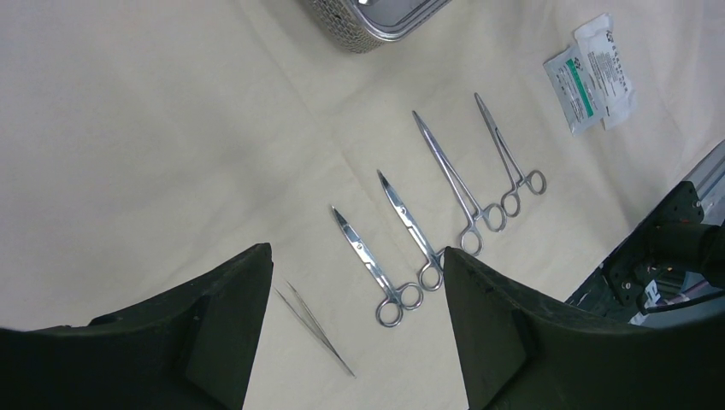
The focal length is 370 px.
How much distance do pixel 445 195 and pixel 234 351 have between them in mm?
298

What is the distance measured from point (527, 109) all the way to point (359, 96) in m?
0.20

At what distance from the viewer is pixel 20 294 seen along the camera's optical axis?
0.25 m

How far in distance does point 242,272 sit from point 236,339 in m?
0.02

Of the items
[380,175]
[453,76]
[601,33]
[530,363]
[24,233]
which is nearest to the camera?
[530,363]

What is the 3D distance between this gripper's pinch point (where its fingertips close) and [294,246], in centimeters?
18.2

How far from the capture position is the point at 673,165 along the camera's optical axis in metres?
0.50

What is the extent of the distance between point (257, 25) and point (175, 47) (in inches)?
2.57

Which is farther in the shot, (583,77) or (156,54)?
(583,77)

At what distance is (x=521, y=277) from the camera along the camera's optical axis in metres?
0.42

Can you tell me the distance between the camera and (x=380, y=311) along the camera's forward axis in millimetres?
358

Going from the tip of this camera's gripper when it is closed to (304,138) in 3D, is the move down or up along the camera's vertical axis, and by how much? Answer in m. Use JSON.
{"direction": "up", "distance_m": 0.077}

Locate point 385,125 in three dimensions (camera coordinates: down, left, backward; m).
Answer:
(-0.077, -0.021, -0.343)

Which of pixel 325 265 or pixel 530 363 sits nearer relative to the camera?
pixel 530 363

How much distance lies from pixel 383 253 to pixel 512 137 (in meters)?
0.19

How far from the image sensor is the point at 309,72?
0.31 m

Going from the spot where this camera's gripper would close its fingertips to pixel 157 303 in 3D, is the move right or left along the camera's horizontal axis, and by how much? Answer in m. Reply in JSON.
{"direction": "left", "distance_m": 0.045}

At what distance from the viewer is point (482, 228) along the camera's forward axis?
1.295 ft

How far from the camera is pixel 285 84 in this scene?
1.009ft

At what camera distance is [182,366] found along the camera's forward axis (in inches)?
2.97

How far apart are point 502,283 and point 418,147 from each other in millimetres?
272

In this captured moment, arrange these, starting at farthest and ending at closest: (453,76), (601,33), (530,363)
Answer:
(601,33) > (453,76) > (530,363)

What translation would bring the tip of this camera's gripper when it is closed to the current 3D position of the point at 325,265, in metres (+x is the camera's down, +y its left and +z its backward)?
(0.034, 0.031, -0.184)

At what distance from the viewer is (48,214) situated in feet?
0.84

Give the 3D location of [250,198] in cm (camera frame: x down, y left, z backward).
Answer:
(-0.7, 9.2, -30.5)

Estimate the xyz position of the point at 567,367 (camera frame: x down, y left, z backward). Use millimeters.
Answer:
(26, -34, -60)

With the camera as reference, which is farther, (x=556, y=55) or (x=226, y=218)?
(x=556, y=55)
